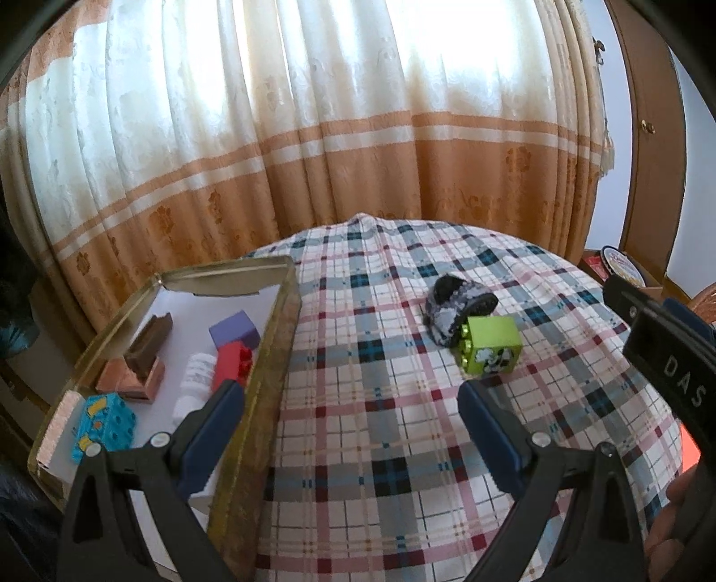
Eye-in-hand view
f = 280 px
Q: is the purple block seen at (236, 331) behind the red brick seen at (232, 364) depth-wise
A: yes
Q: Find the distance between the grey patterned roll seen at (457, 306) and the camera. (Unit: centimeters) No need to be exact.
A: 21 cm
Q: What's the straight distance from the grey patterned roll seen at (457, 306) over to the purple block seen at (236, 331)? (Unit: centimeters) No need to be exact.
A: 18 cm
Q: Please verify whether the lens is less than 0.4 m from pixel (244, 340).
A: yes
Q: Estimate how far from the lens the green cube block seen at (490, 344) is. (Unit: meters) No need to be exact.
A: 0.17 m
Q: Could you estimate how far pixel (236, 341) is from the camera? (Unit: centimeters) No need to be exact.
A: 21 cm
